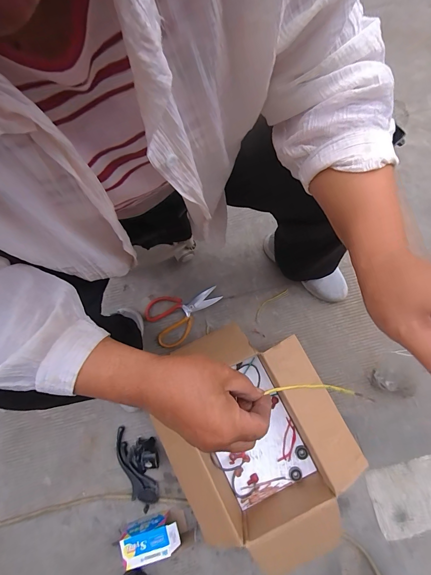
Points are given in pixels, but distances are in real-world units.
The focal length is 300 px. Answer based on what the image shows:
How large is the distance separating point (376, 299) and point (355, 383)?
0.59 m

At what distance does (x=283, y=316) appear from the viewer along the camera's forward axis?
30.77 inches

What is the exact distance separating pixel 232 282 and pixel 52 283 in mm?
537

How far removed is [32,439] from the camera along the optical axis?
2.400 feet

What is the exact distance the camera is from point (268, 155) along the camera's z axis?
0.68m

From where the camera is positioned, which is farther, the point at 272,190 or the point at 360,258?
the point at 272,190

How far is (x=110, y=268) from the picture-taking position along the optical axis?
392mm

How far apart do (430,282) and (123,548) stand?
0.78 meters

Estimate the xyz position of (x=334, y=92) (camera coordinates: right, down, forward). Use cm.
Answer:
(10.9, -17.8, 27.0)

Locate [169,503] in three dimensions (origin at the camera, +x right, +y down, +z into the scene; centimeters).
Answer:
(-10.8, 51.2, 70.1)

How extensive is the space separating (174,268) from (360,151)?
1.936 ft

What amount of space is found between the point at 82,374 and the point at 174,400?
0.266 feet

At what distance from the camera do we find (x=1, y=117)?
0.18m

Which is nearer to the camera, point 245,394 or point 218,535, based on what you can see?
point 245,394

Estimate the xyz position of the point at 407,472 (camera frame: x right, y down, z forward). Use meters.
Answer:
(0.460, 0.444, 0.709)

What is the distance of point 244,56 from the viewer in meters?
0.23

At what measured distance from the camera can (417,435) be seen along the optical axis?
28.53 inches

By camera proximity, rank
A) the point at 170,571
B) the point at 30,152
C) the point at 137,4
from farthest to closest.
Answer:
the point at 170,571 > the point at 30,152 > the point at 137,4

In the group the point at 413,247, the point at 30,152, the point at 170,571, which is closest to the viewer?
the point at 30,152

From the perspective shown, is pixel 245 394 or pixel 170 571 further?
pixel 170 571

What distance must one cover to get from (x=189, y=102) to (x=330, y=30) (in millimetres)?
123

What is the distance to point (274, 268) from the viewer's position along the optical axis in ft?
2.66

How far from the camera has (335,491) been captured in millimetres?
587
